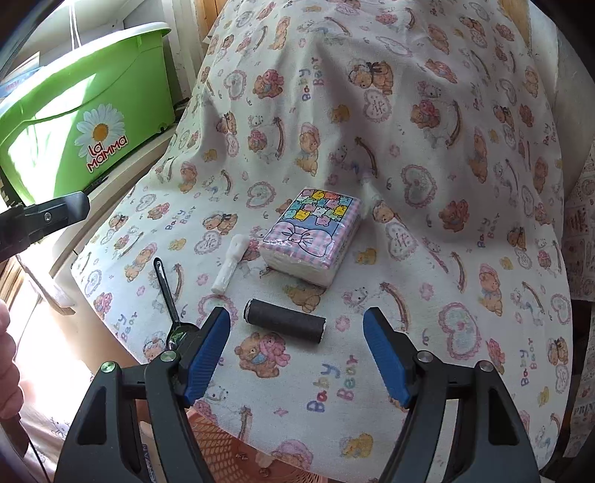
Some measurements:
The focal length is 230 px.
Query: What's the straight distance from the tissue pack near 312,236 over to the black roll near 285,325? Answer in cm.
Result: 5.9 centimetres.
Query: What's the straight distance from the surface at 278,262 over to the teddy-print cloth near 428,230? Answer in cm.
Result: 12.8 centimetres.
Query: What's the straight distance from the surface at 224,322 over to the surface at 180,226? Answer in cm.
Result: 15.1 centimetres.
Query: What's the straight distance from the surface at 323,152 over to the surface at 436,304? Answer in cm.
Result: 14.6 centimetres.
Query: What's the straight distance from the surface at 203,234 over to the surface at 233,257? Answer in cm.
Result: 5.3 centimetres.
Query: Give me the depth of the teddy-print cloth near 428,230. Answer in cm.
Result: 17.1 centimetres.
